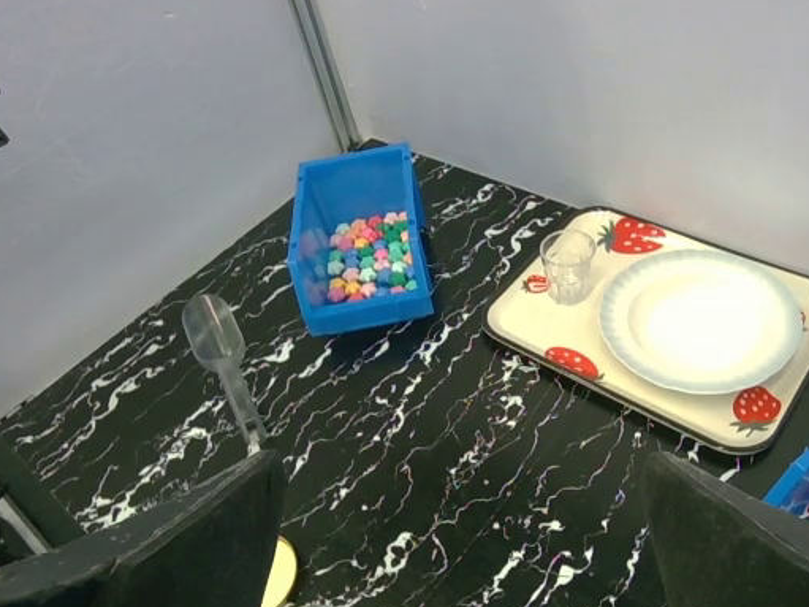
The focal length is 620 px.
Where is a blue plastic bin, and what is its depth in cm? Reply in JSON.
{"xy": [342, 189], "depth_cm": 85.6}
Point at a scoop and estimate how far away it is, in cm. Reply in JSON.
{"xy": [216, 343], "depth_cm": 75.0}
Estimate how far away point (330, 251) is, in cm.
85.3
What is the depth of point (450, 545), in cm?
59.4
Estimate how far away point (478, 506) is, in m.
0.61
